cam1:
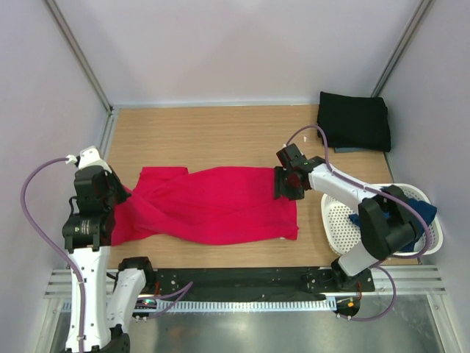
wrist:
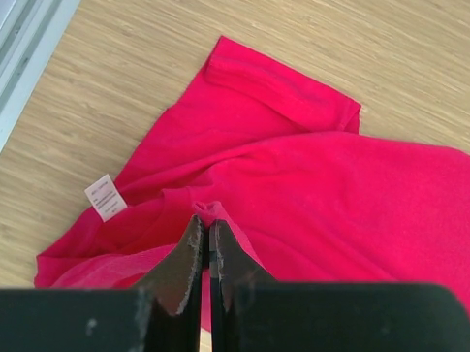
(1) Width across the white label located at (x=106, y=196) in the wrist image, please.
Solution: ~2.5 centimeters
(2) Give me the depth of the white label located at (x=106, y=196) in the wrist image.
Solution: ~35.1 centimeters
